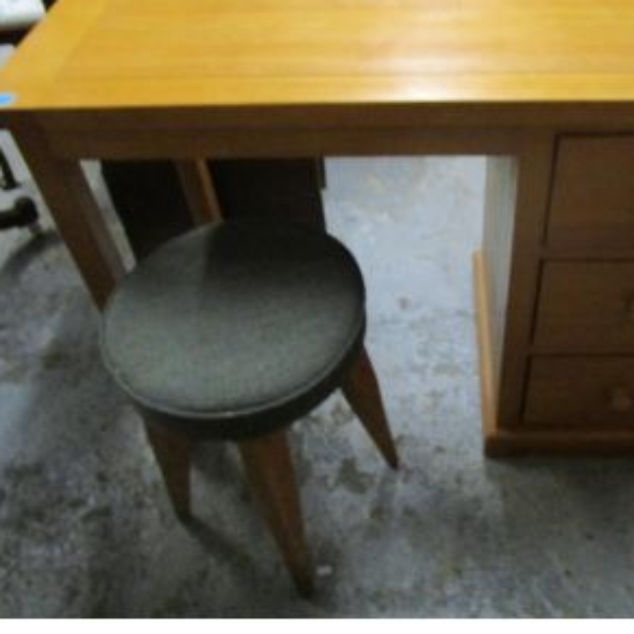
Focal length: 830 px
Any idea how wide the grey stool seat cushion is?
34.4 centimetres.
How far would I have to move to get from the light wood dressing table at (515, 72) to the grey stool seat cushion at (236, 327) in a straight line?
47.2 centimetres.
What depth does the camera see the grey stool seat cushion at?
105.4 centimetres.
